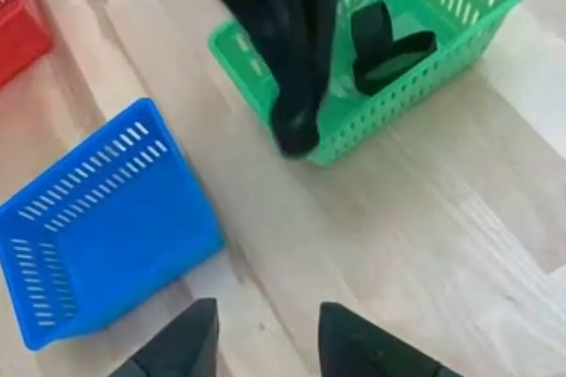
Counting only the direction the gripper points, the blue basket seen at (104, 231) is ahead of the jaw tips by 25.6 cm.
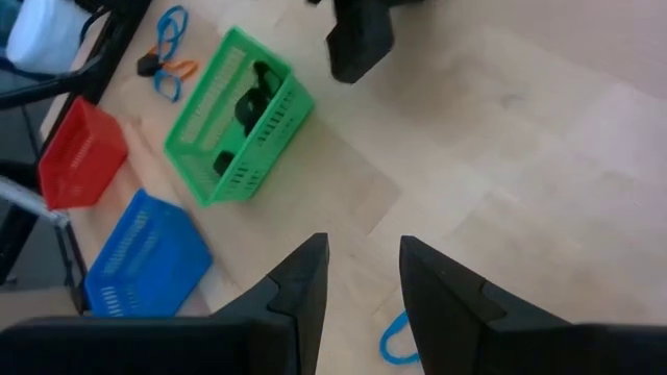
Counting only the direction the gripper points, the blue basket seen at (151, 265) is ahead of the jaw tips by 27.3 cm.
